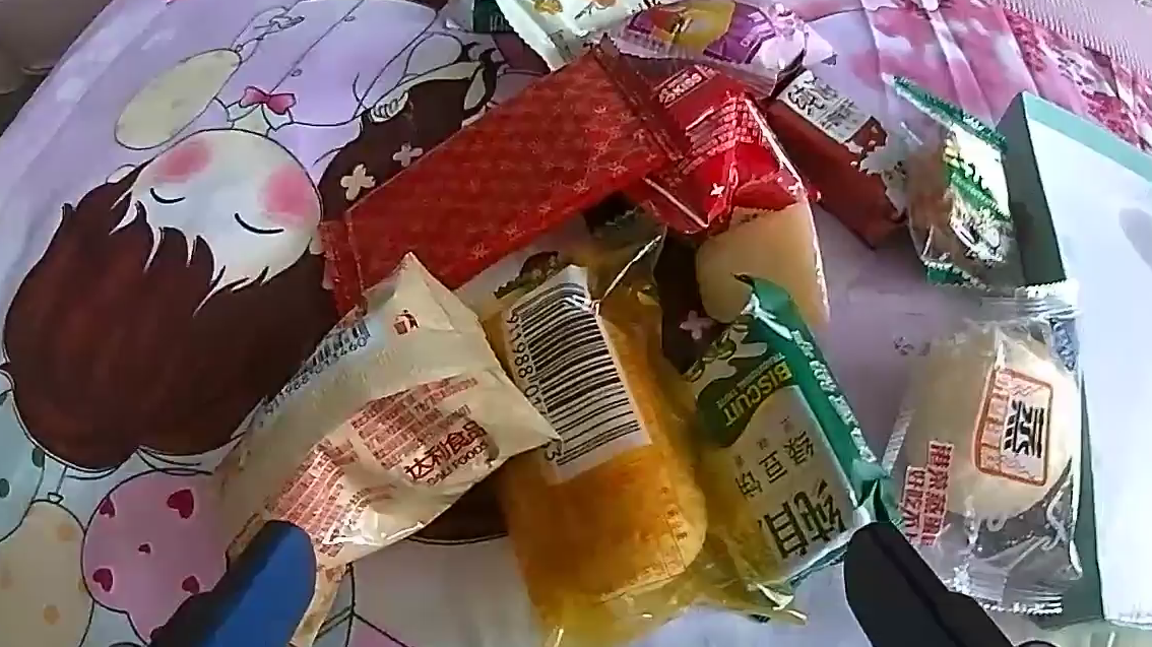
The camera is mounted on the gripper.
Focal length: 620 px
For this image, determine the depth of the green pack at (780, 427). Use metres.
0.141 metres.
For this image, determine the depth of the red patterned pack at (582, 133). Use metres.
0.176 metres.
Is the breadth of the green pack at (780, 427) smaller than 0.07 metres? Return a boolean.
True
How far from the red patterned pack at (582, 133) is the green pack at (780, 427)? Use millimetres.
100 millimetres.
